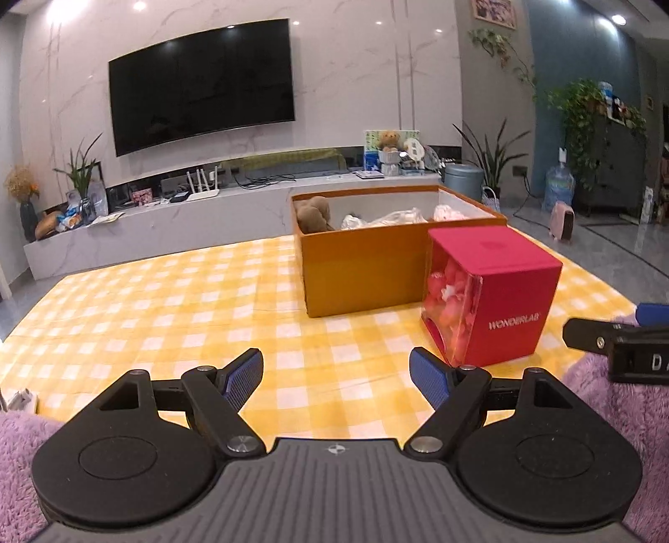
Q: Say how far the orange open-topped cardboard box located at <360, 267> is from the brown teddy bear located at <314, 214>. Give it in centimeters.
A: roughly 10.6 centimeters
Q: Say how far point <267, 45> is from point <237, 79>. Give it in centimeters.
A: roughly 27.8 centimeters
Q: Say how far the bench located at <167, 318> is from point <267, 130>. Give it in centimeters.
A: roughly 168.3 centimeters
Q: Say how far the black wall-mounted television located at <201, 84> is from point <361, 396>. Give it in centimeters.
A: roughly 192.0 centimeters
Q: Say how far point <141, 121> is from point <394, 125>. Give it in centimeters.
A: roughly 163.9 centimeters
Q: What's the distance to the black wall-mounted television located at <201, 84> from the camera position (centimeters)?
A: Estimated at 147.1 centimeters.
